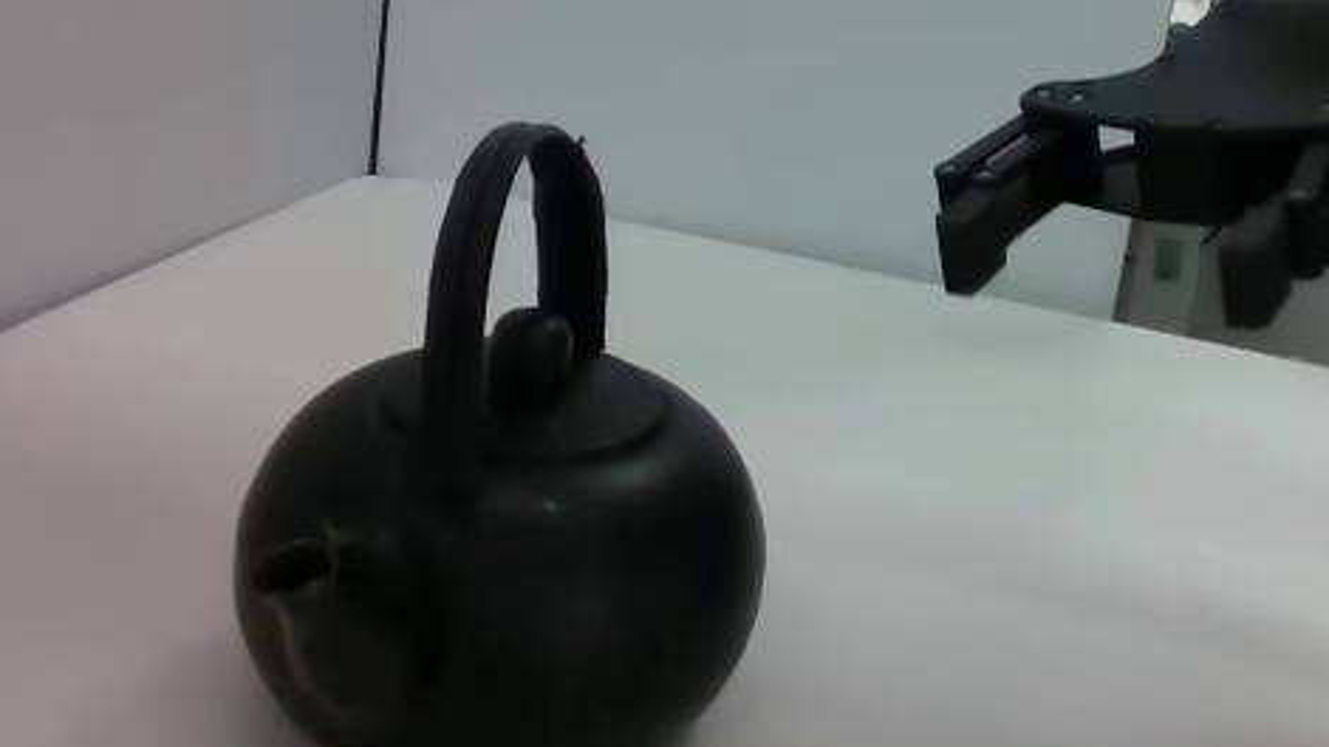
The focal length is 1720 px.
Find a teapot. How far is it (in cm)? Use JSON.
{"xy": [501, 550], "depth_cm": 39.4}
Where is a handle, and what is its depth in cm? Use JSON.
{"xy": [569, 202], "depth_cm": 46.4}
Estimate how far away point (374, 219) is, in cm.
85.5
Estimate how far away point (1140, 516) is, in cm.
63.1
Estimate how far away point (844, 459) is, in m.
0.65
